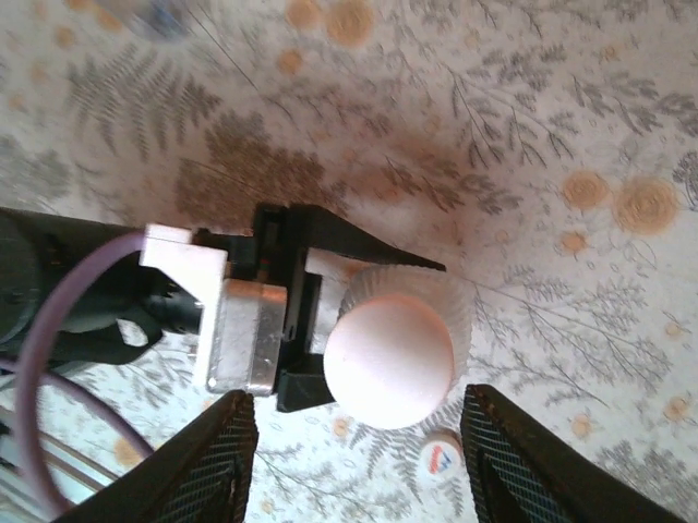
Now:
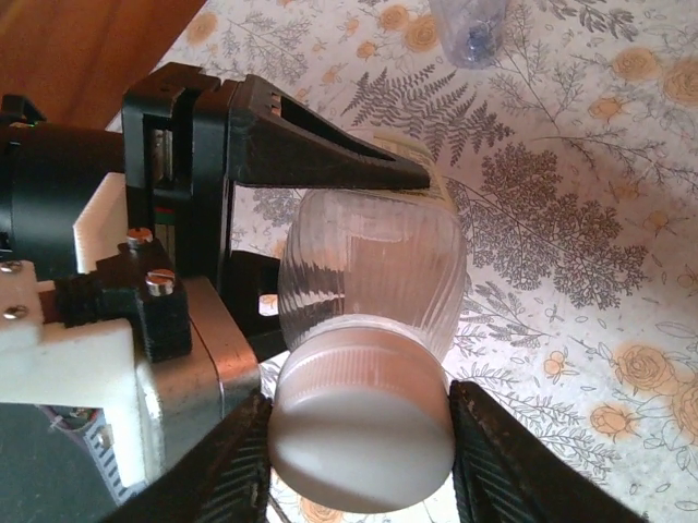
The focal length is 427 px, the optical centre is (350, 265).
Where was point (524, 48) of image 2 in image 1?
[210, 12]
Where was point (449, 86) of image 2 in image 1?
[155, 65]
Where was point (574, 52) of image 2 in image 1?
[253, 11]
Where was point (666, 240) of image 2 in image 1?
[357, 171]
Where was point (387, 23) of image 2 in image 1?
[75, 3]
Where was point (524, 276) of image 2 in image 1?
hidden
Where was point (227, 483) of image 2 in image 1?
on the gripper
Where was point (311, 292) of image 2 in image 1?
moved
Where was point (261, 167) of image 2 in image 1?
moved
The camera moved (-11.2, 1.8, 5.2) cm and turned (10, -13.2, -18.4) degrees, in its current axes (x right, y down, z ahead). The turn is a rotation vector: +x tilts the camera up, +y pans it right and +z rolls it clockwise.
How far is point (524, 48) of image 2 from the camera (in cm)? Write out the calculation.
In image 1: (210, 12)
Lens distortion: small
With the camera's turn undone = (210, 12) rotated by (-10, 13.2, 18.4) degrees = (384, 96)
Parallax in x = 384 - 524 = -140 px
Pixels from centre = 384 - 350 = 34 px
Depth = (focal length * move right - pixels from centre * move ahead) / parallax = (427 * (-11.2) - 34 * 5.2) / (-140) = (-4782.4 - 176.8) / (-140) = -4959.2 / (-140) = 35.4 cm
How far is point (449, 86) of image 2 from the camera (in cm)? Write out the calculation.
In image 1: (155, 65)
Lens distortion: small
With the camera's turn undone = (155, 65) rotated by (-10, 13.2, 18.4) degrees = (323, 128)
Parallax in x = 323 - 449 = -126 px
Pixels from centre = 323 - 350 = -27 px
Depth = (focal length * move right - pixels from centre * move ahead) / parallax = (427 * (-11.2) - (-27) * 5.2) / (-126) = (-4782.4 - (-140.4)) / (-126) = -4642 / (-126) = 36.8 cm
